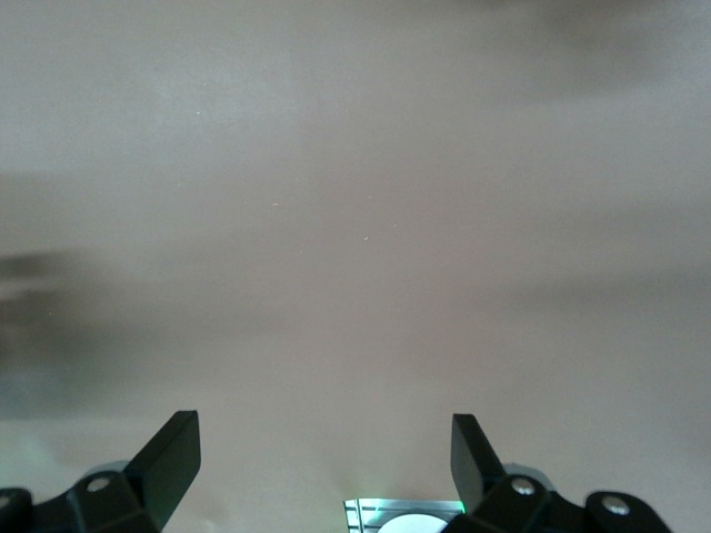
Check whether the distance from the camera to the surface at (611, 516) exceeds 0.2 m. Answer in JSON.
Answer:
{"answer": false}
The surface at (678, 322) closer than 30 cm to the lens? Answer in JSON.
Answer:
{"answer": false}
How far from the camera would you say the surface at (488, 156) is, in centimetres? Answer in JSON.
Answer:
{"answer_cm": 49.6}
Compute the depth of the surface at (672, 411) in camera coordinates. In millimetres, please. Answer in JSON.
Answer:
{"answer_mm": 560}
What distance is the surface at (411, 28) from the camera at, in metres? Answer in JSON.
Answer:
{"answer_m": 0.467}
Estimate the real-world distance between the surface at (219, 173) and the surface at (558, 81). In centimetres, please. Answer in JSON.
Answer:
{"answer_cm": 41.1}
